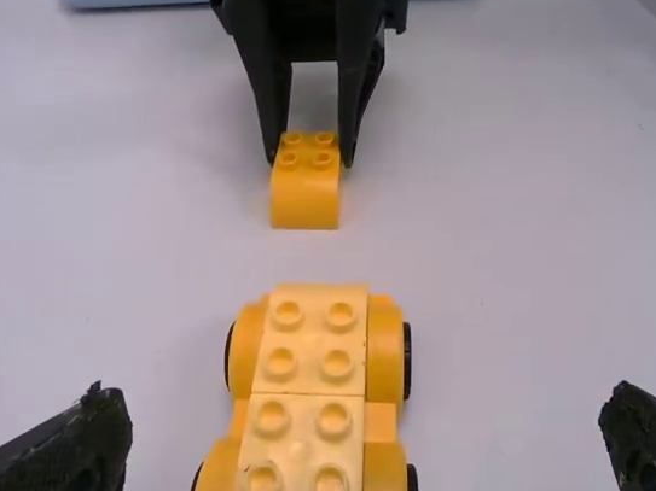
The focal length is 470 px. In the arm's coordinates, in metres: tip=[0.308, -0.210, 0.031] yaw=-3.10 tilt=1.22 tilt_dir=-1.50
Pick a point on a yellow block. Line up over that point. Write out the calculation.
Yellow block: pixel (308, 162)
Going straight down, the gripper lands at: (367, 468)
Error right in the picture ≈ -0.025 m
Error up in the picture ≈ 0.142 m
Picture right, in the arm's axes = (cos(yaw), sin(yaw)) = (cos(-3.10), sin(-3.10)) = (-0.999, -0.042)
Picture up, in the arm's axes = (-sin(yaw), cos(yaw)) = (0.042, -0.999)
Move = error right × picture right + error up × picture up = -0.025 × (-0.999, -0.042) + 0.142 × (0.042, -0.999) = (0.031, -0.141) m
Goal = tip + move = (0.308, -0.210) + (0.031, -0.141) = (0.339, -0.351) m
Distance to move = √(0.031² + (-0.141)²) = 0.144 m
Lined up already (within 0.02 m)? 0.144 ≥ 0.02, so no
